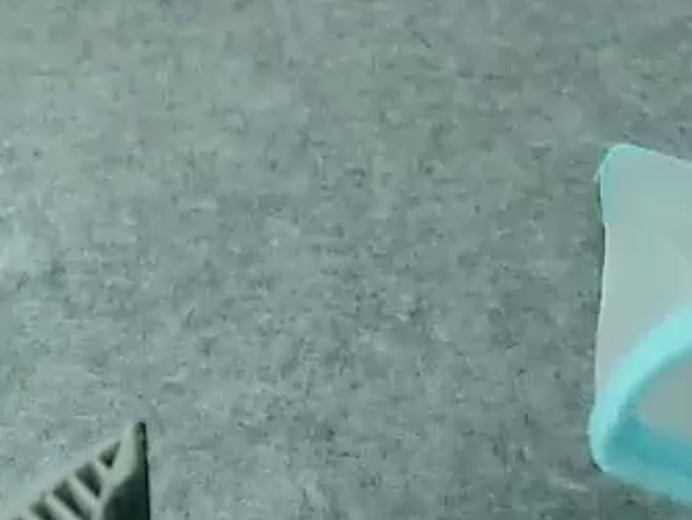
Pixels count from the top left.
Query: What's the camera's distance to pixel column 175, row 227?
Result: 30.4 centimeters or so.
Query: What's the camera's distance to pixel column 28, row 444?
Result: 26.4 centimeters or so.
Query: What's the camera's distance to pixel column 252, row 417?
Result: 26.7 centimeters or so.
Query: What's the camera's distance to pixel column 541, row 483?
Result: 25.5 centimeters or so.
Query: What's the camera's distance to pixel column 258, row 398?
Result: 27.1 centimeters or so.
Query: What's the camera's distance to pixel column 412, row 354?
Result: 27.6 centimeters or so.
